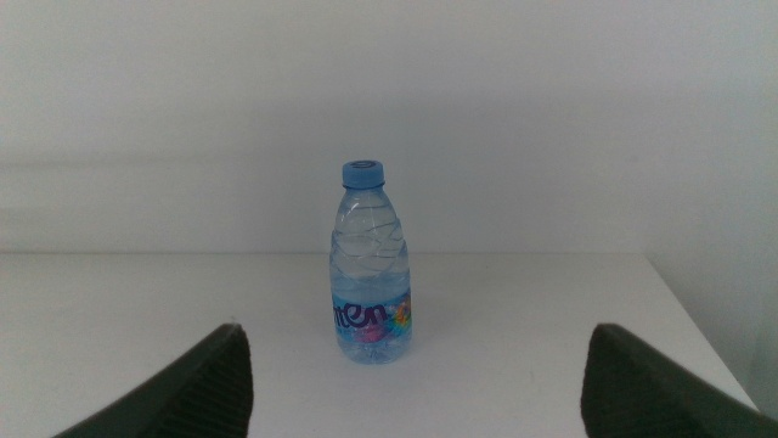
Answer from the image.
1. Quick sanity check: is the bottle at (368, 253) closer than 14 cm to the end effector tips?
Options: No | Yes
No
